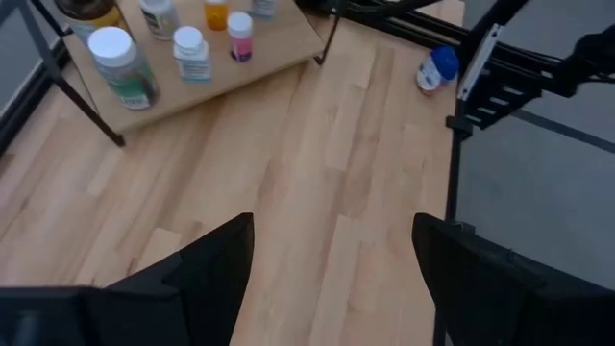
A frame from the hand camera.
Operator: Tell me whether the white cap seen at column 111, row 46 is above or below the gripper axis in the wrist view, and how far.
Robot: 3.0 inches up
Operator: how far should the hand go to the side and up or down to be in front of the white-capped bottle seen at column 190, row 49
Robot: 7.2 inches left / 2.9 inches up
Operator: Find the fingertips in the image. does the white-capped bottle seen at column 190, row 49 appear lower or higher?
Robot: higher
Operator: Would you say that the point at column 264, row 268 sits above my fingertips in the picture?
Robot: no
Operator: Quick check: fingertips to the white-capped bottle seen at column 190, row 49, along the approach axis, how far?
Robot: 15.2 inches
